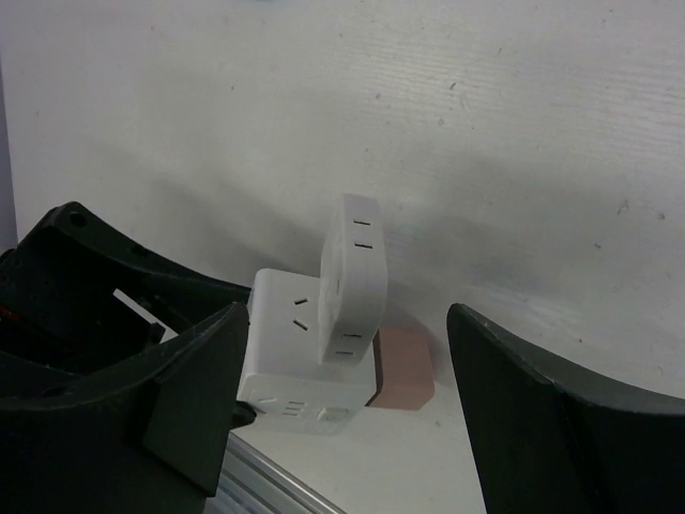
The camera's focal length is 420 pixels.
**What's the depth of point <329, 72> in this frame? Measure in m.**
0.253 metres

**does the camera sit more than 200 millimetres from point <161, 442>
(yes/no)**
no

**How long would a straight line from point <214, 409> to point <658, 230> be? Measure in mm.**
193 millimetres

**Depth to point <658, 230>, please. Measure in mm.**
183 millimetres

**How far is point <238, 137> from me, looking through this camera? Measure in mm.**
303 millimetres

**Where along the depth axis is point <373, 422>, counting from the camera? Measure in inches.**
11.4 inches

